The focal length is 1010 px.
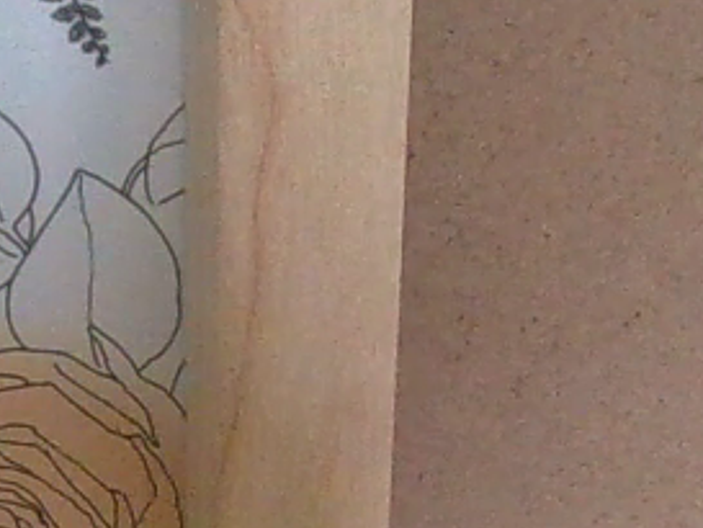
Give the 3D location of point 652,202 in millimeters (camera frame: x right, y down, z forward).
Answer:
(29, -6, 100)

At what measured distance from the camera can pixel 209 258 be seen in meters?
0.083

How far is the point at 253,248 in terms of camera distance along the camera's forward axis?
81 millimetres

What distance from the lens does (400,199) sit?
0.086m

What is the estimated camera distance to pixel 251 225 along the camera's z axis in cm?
8.1

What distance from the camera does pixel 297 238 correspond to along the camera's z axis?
0.271ft

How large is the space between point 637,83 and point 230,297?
0.146 ft

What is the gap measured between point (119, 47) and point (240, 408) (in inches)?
1.28

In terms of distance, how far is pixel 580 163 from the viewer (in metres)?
0.097

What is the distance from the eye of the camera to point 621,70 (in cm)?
9.7

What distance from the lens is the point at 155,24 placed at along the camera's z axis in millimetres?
88

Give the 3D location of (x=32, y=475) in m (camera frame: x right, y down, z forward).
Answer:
(-0.029, 0.019, 0.088)

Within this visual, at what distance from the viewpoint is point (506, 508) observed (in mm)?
100

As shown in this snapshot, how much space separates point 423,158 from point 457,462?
1.15 inches

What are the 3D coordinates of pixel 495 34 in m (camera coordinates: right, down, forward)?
(0.013, -0.020, 0.093)

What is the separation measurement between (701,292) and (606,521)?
0.082ft

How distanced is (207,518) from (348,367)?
0.058 ft
